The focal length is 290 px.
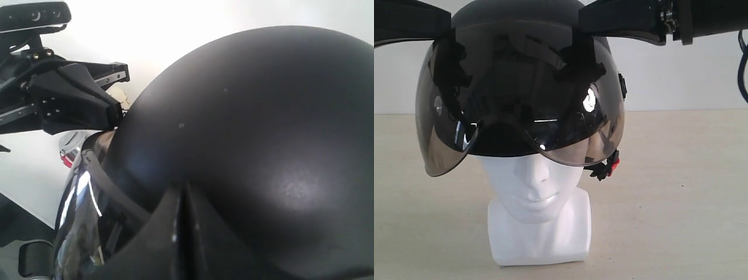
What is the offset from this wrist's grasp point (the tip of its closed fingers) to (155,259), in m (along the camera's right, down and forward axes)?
(-0.007, -0.001, -0.053)

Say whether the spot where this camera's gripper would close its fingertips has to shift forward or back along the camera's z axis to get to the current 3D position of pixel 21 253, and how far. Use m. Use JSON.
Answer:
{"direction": "forward", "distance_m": 0.384}

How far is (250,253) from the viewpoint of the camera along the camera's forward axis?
70 mm

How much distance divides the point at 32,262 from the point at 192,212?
1.757 ft

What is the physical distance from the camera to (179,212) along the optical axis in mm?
93

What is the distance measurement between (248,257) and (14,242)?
577mm

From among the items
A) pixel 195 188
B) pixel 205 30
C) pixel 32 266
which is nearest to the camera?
pixel 195 188

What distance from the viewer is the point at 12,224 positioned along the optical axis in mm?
1387

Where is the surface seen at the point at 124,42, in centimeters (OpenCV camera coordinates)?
(-18.5, -25.4, 85.9)

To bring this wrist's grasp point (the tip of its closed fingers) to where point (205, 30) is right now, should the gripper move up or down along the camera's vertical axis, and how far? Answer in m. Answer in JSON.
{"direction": "up", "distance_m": 0.322}

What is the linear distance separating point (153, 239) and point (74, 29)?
836mm

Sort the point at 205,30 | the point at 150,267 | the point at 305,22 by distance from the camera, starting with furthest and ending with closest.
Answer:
the point at 205,30, the point at 305,22, the point at 150,267

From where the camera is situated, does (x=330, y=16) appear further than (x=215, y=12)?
No

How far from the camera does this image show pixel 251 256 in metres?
0.07

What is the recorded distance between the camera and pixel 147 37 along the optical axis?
2.833ft

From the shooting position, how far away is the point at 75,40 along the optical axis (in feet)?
2.67

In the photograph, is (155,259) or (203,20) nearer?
(155,259)

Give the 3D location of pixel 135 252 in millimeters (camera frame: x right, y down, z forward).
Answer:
(-12, 30, 70)

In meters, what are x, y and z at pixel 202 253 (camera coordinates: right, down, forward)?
(0.004, 0.030, 0.070)

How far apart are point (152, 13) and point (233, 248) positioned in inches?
32.93

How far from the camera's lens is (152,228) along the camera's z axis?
83 mm

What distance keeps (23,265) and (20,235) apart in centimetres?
111.0

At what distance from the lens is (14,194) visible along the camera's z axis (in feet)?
4.00

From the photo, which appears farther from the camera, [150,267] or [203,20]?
[203,20]

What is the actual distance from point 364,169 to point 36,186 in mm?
1328

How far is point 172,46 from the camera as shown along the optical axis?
0.89 metres

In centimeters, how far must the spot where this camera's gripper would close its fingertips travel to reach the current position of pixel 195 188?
1.3
